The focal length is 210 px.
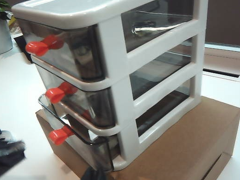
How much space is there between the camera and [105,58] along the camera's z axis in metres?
0.149

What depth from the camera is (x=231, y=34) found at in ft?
1.858

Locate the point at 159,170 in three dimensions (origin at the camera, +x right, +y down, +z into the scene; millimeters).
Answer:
(39, 79, 208)

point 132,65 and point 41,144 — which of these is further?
point 41,144

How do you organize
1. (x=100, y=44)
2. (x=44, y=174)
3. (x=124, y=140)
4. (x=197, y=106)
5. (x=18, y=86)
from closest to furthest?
(x=100, y=44)
(x=124, y=140)
(x=197, y=106)
(x=44, y=174)
(x=18, y=86)

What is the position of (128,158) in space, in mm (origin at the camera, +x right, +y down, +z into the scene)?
(9, 70, 213)

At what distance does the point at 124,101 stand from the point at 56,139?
9.4 cm

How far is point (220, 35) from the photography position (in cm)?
58.6

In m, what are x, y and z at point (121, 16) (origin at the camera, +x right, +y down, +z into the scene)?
(0.001, -0.053, 0.152)

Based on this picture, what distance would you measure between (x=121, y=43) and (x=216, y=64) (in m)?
0.463

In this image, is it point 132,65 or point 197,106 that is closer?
point 132,65

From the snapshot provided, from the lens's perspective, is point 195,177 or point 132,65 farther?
point 195,177

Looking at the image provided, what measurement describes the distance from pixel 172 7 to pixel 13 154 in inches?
8.07

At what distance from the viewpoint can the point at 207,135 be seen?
0.776 feet

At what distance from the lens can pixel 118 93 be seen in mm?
171

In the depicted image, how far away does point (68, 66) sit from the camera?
170 mm

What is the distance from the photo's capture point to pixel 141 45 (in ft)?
0.578

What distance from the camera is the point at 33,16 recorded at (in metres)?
0.163

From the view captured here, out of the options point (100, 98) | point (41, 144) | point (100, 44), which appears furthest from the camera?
point (41, 144)

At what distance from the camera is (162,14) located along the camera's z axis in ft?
0.603

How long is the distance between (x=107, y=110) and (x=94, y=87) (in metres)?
0.026

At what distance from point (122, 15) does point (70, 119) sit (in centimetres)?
12.3

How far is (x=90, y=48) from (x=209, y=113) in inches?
7.38
